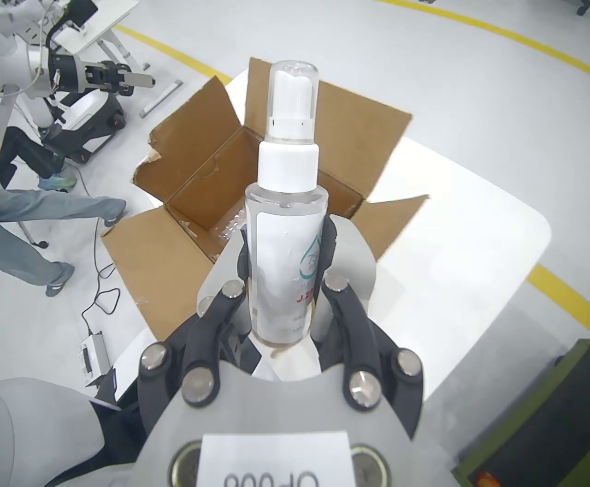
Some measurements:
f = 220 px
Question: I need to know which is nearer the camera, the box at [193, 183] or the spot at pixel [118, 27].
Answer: Going with the box at [193, 183].

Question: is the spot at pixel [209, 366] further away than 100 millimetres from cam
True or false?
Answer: False

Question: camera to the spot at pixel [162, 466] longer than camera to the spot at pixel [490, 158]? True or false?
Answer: False

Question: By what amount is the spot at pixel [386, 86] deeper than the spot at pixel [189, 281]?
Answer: Just about 1054 millimetres.

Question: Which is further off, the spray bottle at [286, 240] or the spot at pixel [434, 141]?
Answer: The spot at pixel [434, 141] is further.

